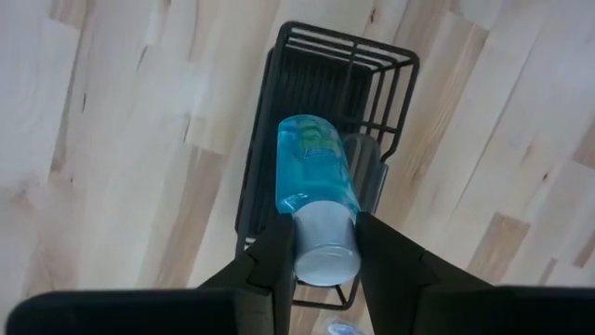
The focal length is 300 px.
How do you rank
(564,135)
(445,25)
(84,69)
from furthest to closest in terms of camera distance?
1. (564,135)
2. (445,25)
3. (84,69)

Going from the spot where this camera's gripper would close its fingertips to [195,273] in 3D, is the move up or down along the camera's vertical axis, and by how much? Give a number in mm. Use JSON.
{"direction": "down", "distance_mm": 74}

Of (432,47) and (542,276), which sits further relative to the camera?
(542,276)

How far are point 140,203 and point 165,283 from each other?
7.8 centimetres

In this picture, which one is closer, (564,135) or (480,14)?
(480,14)

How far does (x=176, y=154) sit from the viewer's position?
24.8 cm

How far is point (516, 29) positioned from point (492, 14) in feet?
0.088

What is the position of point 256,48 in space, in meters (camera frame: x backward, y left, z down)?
(-0.238, 0.034, -0.096)

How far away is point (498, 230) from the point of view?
0.303 m

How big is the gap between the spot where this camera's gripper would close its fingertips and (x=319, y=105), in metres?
0.161

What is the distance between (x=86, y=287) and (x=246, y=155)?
185 mm

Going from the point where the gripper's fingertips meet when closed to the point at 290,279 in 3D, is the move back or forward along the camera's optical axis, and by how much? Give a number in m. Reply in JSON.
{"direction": "back", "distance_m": 0.029}

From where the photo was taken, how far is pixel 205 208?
0.262 metres

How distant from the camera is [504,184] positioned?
29.2 centimetres

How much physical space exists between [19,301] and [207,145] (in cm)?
21.4

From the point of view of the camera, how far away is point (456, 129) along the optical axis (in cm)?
27.3

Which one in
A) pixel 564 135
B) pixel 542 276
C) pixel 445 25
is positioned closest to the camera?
pixel 445 25

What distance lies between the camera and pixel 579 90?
279mm

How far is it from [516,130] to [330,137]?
0.762 ft

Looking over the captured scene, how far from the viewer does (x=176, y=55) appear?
0.232 m

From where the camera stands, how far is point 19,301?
0.851 ft

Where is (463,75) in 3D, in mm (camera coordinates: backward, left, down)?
(-263, -144, -83)

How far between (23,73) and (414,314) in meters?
0.297

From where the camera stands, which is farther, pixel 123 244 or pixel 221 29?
pixel 123 244

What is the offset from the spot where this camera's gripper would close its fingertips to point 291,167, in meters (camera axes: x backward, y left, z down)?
(-0.019, 0.013, -0.021)

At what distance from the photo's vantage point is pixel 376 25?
24.5cm

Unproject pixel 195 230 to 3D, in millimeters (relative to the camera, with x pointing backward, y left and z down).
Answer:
(-265, 91, 53)
